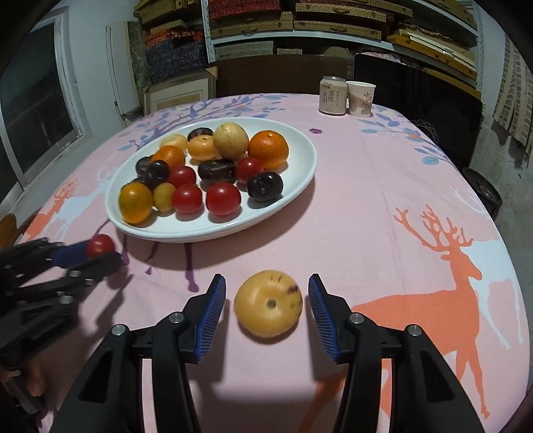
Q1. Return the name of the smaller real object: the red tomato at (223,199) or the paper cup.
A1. the red tomato

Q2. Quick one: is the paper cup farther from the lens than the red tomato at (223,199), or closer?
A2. farther

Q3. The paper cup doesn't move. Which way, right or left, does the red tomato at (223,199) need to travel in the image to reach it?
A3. right

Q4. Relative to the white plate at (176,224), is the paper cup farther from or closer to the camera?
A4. farther

